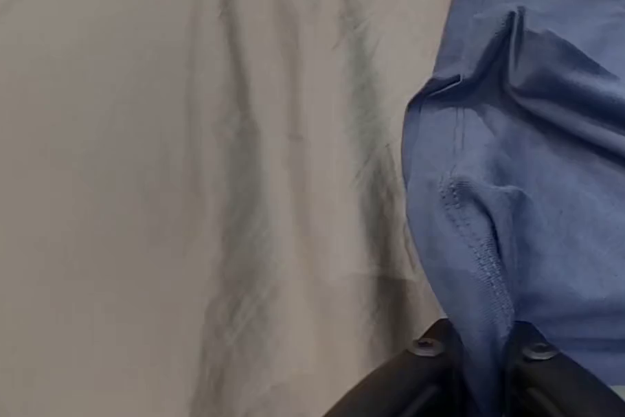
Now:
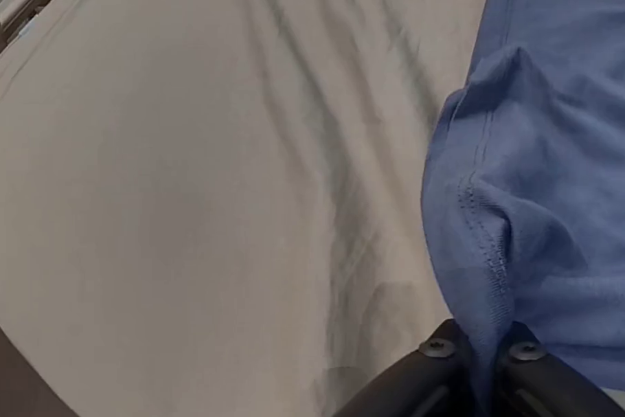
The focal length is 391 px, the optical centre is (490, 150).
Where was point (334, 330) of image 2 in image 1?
[209, 400]
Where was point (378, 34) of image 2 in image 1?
[332, 26]
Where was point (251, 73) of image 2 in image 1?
[181, 58]
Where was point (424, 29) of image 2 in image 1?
[386, 25]
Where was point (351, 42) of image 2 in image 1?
[298, 33]
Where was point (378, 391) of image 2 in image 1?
on the gripper
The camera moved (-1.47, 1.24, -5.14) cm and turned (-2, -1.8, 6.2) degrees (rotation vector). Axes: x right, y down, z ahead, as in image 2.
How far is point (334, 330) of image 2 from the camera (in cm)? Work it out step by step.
Match in image 1: (209, 400)
Lens distortion: too large to triangulate
Depth by eye ≈ 14.7 cm
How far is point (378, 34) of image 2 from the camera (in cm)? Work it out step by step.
Match in image 1: (332, 26)
Lens distortion: too large to triangulate
Depth by eye ≈ 26.1 cm
